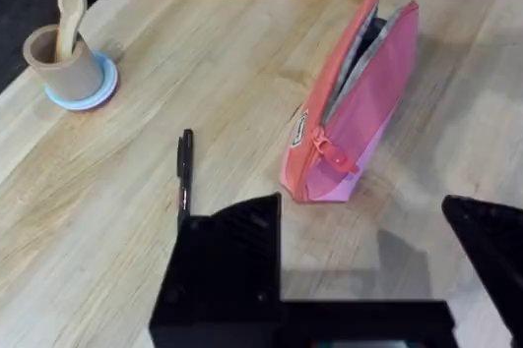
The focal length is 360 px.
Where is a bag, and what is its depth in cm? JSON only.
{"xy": [347, 108], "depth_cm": 31.4}
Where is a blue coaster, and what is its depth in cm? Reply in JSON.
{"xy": [75, 105], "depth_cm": 40.5}
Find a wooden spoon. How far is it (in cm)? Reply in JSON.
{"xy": [69, 22], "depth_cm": 35.6}
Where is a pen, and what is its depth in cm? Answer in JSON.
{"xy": [184, 145], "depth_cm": 39.2}
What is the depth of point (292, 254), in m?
0.356
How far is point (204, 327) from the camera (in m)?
0.095
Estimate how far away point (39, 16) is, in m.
1.563
